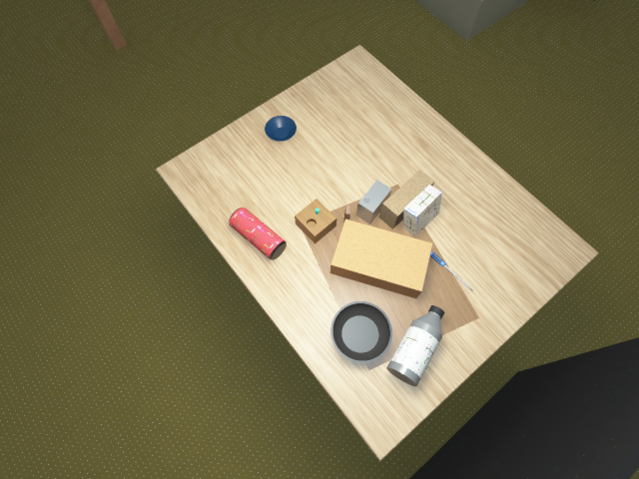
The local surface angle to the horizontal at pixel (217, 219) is 0°.
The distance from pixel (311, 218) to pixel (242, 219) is 15.2 cm.
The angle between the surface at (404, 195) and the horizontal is 0°.
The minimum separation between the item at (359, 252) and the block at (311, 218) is 2.0 cm.
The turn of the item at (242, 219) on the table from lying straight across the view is 41°.
